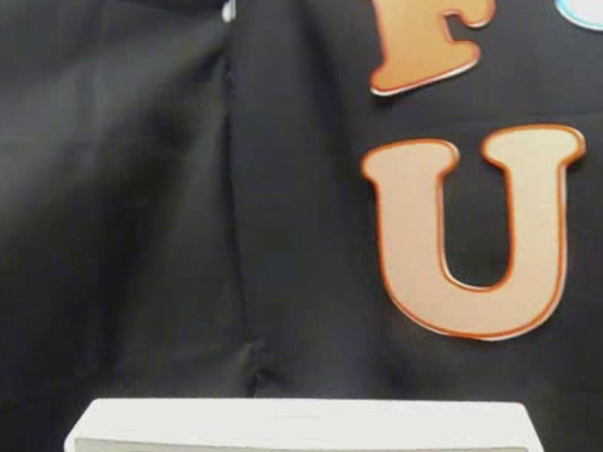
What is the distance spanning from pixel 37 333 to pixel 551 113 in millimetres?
737

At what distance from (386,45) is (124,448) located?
720mm

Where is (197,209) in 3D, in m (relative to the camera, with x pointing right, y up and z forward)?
(-0.178, 0.037, 0.820)

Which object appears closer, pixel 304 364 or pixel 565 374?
pixel 565 374

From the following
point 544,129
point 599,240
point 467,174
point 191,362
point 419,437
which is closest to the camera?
point 419,437

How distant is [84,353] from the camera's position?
2.013 feet

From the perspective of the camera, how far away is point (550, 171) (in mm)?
531

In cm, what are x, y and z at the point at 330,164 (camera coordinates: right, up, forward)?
(4.4, 11.5, 77.9)

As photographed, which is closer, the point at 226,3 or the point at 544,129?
the point at 544,129

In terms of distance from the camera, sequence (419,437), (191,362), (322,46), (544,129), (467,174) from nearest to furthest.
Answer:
1. (419,437)
2. (544,129)
3. (467,174)
4. (191,362)
5. (322,46)

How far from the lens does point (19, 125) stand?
0.608 m

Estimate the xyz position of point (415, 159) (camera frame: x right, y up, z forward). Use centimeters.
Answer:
(15.5, 11.1, 66.1)

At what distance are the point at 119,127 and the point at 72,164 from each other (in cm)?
11.2

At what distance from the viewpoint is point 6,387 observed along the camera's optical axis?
516 mm

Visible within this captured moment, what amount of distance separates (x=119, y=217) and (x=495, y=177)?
21.14 inches

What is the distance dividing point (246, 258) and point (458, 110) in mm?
450

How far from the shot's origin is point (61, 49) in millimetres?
676

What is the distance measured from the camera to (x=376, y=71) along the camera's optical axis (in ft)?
2.358

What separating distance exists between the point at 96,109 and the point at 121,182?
0.148 m

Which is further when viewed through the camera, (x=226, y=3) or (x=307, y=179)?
(x=226, y=3)

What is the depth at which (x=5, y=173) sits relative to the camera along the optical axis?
0.582 meters

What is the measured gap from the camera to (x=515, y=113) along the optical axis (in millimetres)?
569

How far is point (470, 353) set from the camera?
582 millimetres
